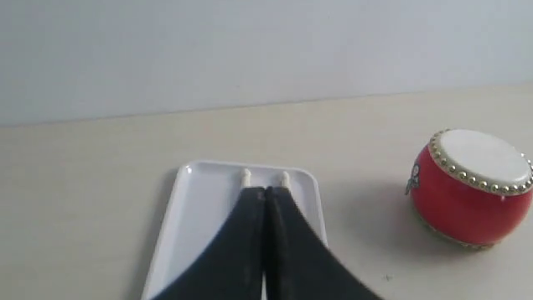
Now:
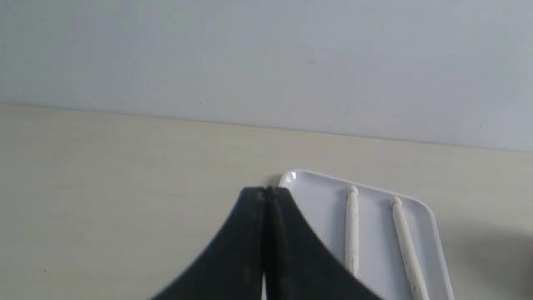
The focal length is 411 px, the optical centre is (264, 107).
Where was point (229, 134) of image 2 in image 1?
[121, 130]
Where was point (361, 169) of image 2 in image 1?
[255, 145]
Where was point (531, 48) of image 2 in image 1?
[395, 8]
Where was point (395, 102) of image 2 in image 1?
[282, 72]
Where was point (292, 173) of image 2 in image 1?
[187, 166]
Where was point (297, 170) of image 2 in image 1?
[194, 162]
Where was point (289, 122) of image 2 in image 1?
[182, 106]
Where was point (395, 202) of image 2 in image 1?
[283, 178]
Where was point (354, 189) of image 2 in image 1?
[247, 173]
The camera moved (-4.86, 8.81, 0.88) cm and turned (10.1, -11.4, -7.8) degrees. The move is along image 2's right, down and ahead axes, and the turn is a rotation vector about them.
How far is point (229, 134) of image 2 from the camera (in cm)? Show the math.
Same point in image 1: (121, 130)
Lens distortion: small
With the camera's turn undone = (121, 130) rotated by (-10.1, 11.4, 7.8) degrees = (199, 187)
Shift in y = 187 - 134 = 53 px
Pixels from centre = 187 - 107 = 80 px
Depth = (focal length * move down - pixels from centre * move ahead) / shift = (411 * 8.81 - 80 * 0.88) / 53 = (3620.91 - 70.4) / 53 = 3550.51 / 53 = 67.0 cm
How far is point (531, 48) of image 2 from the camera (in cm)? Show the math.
Same point in image 1: (395, 8)
Lens distortion: small
With the camera's turn undone = (395, 8) rotated by (-10.1, 11.4, 7.8) degrees = (496, 102)
Shift in y = 102 - 48 = 54 px
Pixels from centre = 102 - 107 = -5 px
Depth = (focal length * move down - pixels from centre * move ahead) / shift = (411 * 8.81 - (-5) * 0.88) / 54 = (3620.91 - (-4.4)) / 54 = 3625.31 / 54 = 67.1 cm
